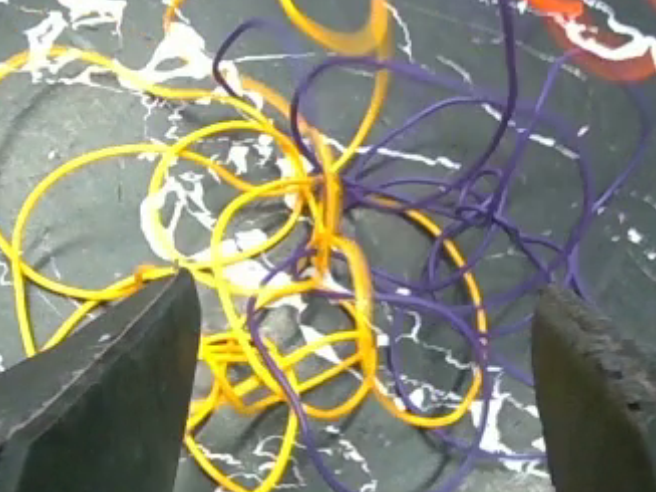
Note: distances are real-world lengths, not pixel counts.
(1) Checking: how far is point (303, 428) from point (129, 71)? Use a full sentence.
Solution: Taking depth into account, point (303, 428) and point (129, 71) are 0.113 m apart.
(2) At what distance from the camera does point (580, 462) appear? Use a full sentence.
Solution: Measured from the camera, point (580, 462) is 0.119 m away.
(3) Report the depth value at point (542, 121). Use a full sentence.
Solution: The camera sees point (542, 121) at a depth of 0.263 m.
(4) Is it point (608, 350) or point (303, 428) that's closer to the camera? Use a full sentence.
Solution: Comparing how far point (608, 350) and point (303, 428) are from the camera, the nearer is point (608, 350).
